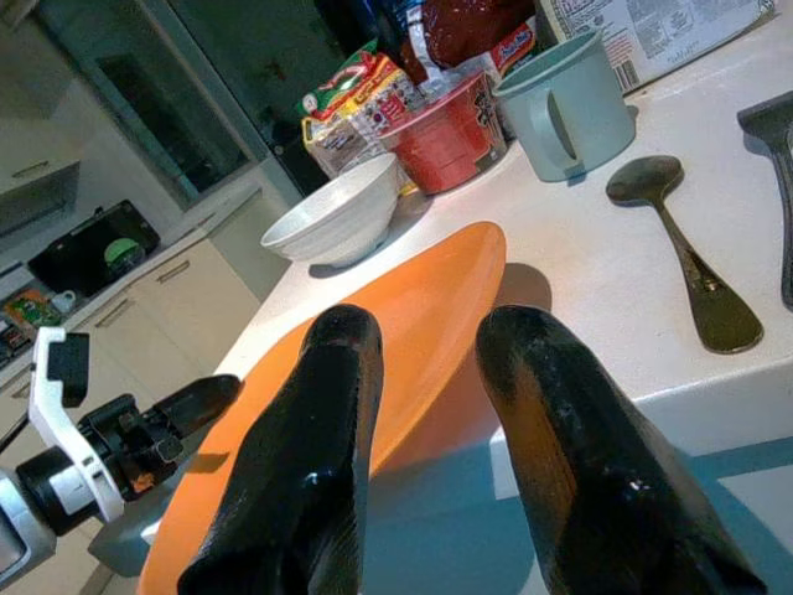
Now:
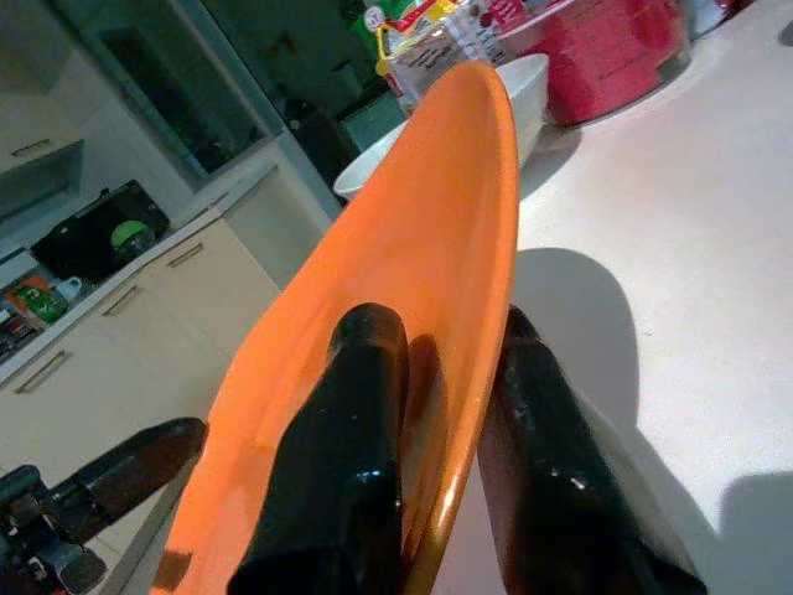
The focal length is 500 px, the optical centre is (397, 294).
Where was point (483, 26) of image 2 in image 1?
[377, 121]
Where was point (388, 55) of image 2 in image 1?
[310, 140]
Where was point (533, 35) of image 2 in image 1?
[395, 139]
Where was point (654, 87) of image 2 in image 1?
[475, 174]
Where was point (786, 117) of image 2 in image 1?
[503, 215]
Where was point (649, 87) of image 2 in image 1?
[473, 175]
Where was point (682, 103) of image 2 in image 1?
[481, 192]
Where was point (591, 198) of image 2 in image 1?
[408, 257]
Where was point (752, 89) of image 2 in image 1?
[508, 190]
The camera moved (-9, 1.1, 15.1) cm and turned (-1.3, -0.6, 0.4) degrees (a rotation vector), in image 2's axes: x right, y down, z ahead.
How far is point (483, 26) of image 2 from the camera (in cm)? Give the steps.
In image 1: (377, 121)
Lens distortion: small
Corrected for the turn = (377, 121) rotated by (1.3, 0.6, -0.4) degrees = (381, 108)
Disparity in x = 381 − 483 = -102 px
Pixels from centre = 381 − 397 = -16 px
Depth = (focal length × move right − pixels from centre × move ahead) ÷ disparity = (500 × (-9) − (-16) × 15.1) ÷ (-102) = (-4500 − (-241.6)) ÷ (-102) = -4258.4 ÷ (-102) = 41.7 cm
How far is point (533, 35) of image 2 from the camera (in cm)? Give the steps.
In image 1: (395, 139)
Lens distortion: small
Corrected for the turn = (395, 139) rotated by (1.3, 0.6, -0.4) degrees = (399, 126)
Disparity in x = 399 − 533 = -134 px
Pixels from centre = 399 − 397 = 2 px
Depth = (focal length × move right − pixels from centre × move ahead) ÷ disparity = (500 × (-9) − 2 × 15.1) ÷ (-134) = (-4500 − 30.2) ÷ (-134) = -4530.2 ÷ (-134) = 33.8 cm
